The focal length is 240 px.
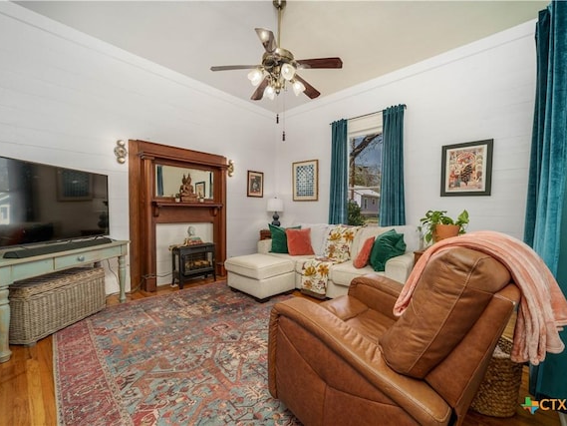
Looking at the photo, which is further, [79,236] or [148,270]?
[148,270]

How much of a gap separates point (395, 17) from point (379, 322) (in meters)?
2.83

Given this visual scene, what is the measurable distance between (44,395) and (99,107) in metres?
2.84

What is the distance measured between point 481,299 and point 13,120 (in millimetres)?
3803

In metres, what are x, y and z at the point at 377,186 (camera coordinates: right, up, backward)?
(1.45, 0.42, -3.76)

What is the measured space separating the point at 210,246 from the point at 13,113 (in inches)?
96.8

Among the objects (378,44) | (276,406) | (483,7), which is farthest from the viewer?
(378,44)

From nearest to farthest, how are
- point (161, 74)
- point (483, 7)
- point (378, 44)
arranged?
point (483, 7)
point (378, 44)
point (161, 74)

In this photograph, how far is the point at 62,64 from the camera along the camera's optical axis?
8.75ft

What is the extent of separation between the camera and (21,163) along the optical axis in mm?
2054

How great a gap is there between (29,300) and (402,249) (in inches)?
136

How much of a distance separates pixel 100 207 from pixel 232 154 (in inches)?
84.2

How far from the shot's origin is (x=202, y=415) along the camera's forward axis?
134 centimetres

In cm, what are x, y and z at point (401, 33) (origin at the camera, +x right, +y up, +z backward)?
(128, 195, -264)

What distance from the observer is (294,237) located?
11.6 feet

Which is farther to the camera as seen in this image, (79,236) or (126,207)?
(126,207)

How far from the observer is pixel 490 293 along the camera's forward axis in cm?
71

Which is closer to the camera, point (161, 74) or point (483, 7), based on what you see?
point (483, 7)

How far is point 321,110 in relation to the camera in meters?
4.28

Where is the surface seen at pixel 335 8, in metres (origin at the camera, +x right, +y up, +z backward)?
(0.49, 1.94, -2.31)

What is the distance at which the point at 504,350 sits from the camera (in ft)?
4.37

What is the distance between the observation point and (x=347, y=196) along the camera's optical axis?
3906 millimetres

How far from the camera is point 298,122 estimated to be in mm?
4628
